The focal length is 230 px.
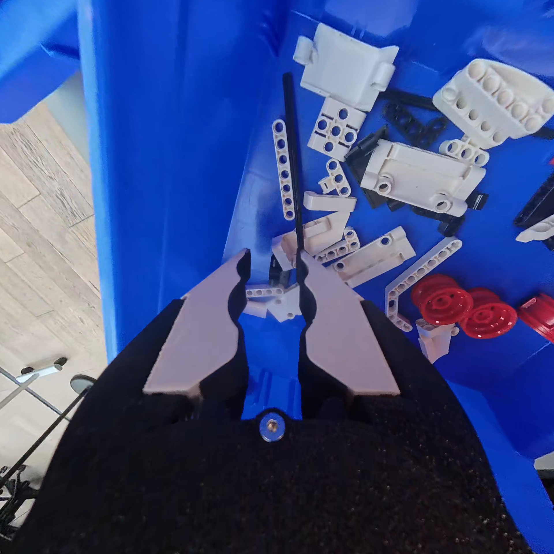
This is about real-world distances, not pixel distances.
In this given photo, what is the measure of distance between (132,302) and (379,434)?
93 mm

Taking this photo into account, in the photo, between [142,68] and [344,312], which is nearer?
[142,68]

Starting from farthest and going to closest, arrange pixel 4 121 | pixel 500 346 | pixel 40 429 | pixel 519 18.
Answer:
pixel 40 429
pixel 500 346
pixel 4 121
pixel 519 18

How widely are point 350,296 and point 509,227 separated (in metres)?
0.127

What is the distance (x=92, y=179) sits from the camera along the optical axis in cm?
6.1

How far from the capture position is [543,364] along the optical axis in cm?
17.9

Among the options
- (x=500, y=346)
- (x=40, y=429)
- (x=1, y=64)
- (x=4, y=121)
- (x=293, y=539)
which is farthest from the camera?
(x=40, y=429)

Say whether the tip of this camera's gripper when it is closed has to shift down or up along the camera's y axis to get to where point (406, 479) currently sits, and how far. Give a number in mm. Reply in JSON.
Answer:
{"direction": "down", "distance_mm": 53}

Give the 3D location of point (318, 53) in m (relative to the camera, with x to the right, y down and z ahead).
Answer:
(0.020, -0.108, 0.113)

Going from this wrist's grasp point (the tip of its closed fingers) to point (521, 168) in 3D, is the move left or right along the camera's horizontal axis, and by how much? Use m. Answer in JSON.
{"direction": "right", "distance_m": 0.134}

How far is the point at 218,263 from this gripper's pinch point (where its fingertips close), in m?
0.049

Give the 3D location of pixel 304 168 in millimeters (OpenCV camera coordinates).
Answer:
(17, -67, 143)

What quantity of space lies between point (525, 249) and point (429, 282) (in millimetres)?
58

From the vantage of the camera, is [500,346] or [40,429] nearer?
[500,346]

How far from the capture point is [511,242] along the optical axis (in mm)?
147

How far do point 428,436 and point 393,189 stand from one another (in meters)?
0.121

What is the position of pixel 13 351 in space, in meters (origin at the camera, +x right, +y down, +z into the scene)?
(-1.722, 0.485, 1.516)

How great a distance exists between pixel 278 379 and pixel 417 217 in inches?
5.57

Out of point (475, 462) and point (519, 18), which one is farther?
point (519, 18)

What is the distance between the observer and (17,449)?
2469 millimetres

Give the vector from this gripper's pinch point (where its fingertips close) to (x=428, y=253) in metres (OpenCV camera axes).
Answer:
(0.101, -0.001, 0.002)

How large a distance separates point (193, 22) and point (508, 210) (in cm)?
18.0

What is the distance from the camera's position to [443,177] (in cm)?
12.6

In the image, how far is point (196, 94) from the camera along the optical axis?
7.9cm

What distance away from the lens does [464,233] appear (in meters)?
0.148

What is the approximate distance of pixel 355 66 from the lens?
113 mm

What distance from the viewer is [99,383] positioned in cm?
6.4
